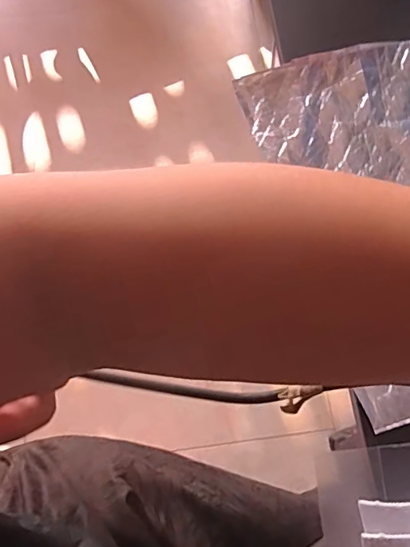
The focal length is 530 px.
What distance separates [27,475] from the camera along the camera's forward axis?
1.429 ft

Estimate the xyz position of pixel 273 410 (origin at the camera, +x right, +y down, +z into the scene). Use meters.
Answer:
(0.142, 0.274, 1.077)

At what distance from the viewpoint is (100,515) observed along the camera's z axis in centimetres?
43.2

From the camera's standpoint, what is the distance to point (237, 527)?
0.483m

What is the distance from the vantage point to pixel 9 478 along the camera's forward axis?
0.438 meters

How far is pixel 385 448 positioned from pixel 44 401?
8.15 inches

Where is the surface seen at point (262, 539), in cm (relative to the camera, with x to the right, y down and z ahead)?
(5.3, 23.7, 48.6)

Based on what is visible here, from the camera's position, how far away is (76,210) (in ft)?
0.462

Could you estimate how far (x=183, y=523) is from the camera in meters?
0.463

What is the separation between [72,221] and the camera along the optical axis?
140 mm

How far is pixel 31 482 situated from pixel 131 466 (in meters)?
0.083

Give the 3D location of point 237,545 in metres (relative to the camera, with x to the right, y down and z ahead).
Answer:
(0.030, 0.237, 0.475)

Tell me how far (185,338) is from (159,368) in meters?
0.018

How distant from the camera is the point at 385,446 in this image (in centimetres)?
33.0

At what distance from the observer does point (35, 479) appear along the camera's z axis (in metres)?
0.438
